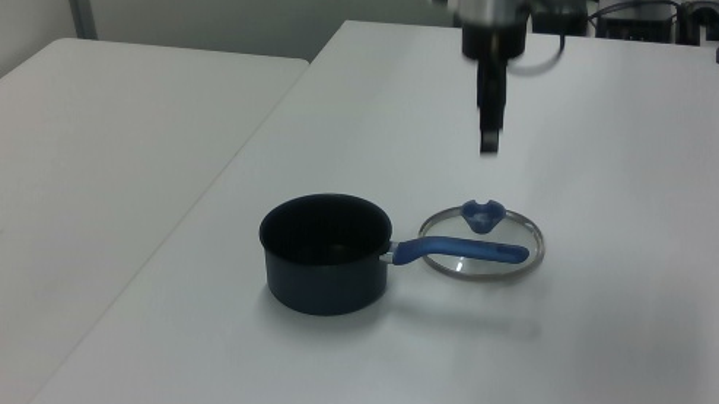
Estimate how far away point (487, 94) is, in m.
1.04
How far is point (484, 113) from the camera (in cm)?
104.9
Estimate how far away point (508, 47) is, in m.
1.03
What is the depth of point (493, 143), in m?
1.09
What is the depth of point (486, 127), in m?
1.06
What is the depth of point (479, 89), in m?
1.08
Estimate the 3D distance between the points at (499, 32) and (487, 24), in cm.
1.7
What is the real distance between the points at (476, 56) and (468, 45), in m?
0.01
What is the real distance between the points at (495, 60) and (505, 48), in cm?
1.7
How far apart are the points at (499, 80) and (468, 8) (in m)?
0.10
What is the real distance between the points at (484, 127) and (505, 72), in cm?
9.0
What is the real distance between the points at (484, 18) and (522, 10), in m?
0.04
